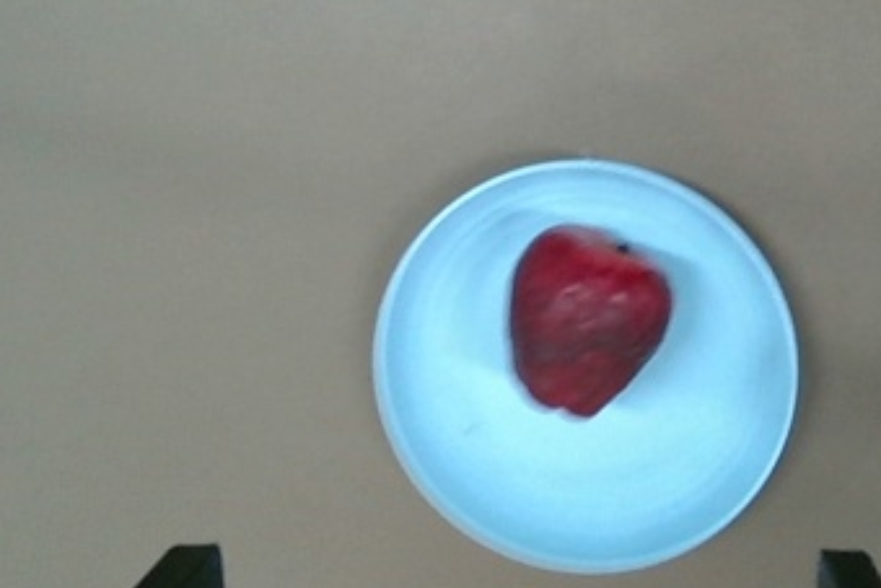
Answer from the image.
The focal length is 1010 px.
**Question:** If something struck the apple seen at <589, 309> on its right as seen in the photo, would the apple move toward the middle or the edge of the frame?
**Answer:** the middle

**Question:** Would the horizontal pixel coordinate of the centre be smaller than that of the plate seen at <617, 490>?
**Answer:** yes

